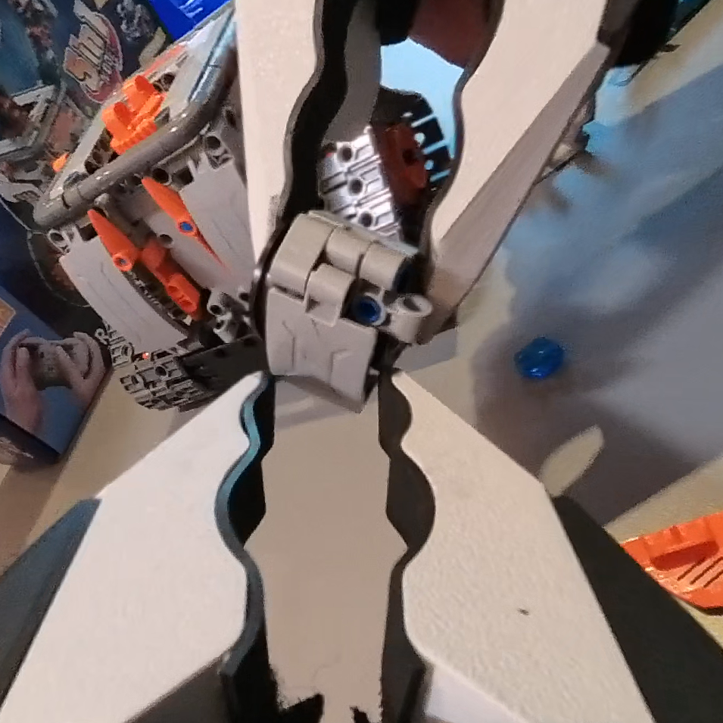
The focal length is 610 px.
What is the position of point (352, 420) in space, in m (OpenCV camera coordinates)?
(-0.005, 0.026, 0.244)

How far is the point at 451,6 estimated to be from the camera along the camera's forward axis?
17.8cm

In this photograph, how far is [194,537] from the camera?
0.270 ft

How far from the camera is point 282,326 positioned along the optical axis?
0.129 m

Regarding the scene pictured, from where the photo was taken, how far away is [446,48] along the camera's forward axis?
0.625 feet

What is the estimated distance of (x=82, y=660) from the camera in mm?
64

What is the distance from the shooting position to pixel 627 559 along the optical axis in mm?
82

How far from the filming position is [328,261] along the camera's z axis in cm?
12.5

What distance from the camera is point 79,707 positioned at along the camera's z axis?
0.059 meters

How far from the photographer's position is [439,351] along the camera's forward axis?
24.5 cm
